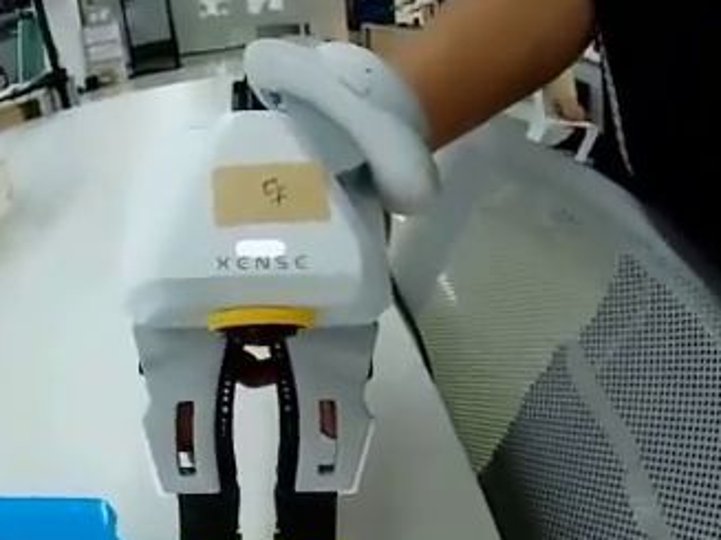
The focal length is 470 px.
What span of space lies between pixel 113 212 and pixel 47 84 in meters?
1.298

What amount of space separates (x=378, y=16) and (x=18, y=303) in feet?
19.991

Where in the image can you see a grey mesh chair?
[640, 459]

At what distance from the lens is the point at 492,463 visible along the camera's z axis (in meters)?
0.341

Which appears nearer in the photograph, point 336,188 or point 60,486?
point 336,188

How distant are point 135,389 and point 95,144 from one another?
31.02 inches

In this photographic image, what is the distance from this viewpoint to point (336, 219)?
0.335 ft

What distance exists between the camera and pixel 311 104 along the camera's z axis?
0.112 m

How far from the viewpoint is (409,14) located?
518.9cm

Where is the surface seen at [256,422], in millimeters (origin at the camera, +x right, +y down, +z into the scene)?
(-64, 95, 276)

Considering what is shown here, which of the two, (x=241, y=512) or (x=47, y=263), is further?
(x=47, y=263)

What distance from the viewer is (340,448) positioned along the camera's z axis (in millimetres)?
158

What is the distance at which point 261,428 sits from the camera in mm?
273

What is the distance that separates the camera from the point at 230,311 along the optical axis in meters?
0.100

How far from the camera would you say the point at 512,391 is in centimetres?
33.5

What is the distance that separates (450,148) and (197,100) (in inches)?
40.03

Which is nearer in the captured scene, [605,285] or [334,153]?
[334,153]

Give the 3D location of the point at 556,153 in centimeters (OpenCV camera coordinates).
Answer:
(13.9, -8.4, 29.9)
